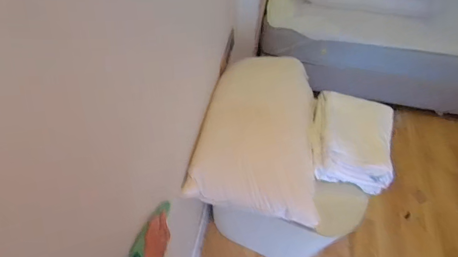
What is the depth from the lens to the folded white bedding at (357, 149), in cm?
99.7
